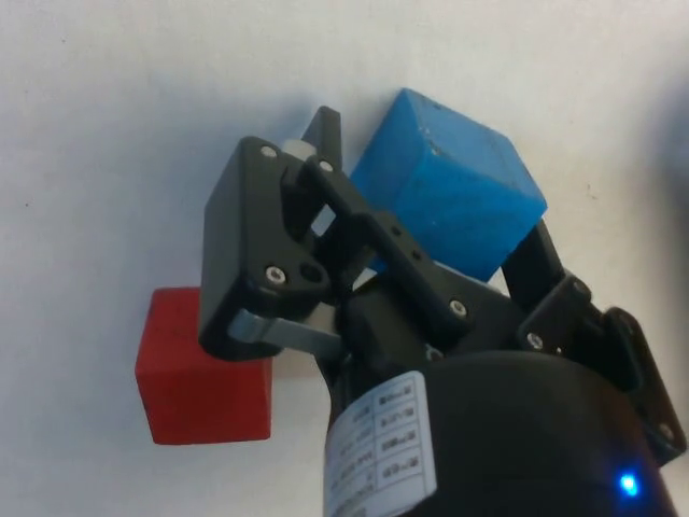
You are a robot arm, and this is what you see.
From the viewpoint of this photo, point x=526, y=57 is 23.7 cm away.
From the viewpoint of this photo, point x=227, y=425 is 27.4 cm away.
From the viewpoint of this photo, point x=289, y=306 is 14.1 cm away.
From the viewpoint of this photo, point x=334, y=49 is 23.1 cm away.
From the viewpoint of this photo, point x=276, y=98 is 24.1 cm away.
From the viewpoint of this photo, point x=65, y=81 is 23.2 cm away.
